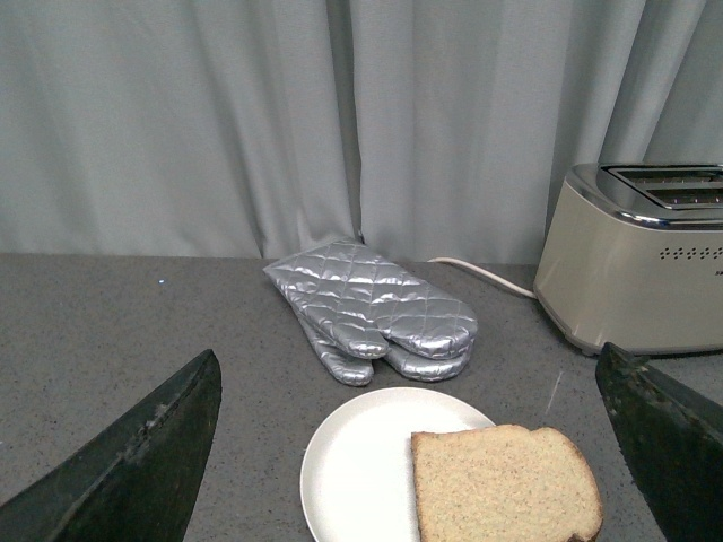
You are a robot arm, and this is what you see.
[request] In the actual world, pixel 412,283 is how far from pixel 428,323 in mm? Just the number.
[reply] 86
[request] I'd like the distance from the camera to pixel 688,155. Measure in mm. Just the number.
[reply] 602
[request] In this picture, how far from the camera is pixel 75,125 in mm? Just the number.
[reply] 578
[request] Camera distance of pixel 412,283 in mm? Just the number.
[reply] 568
[request] Pixel 289,486 — depth in mm? Just the number.
[reply] 377
[request] Quick one: depth of pixel 671,115 in mm? Just the number.
[reply] 585
